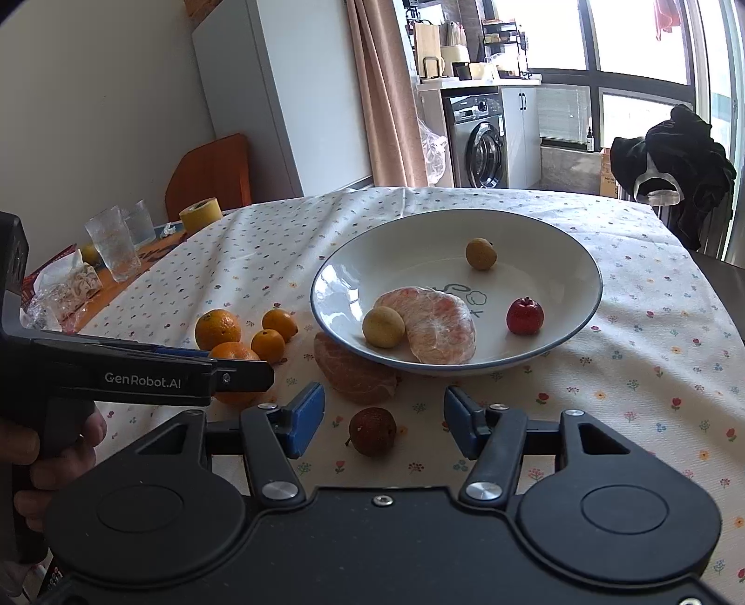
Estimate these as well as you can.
the dark fruit grasp width: 2.4 centimetres
distance camera to the dark fruit: 16.4 centimetres
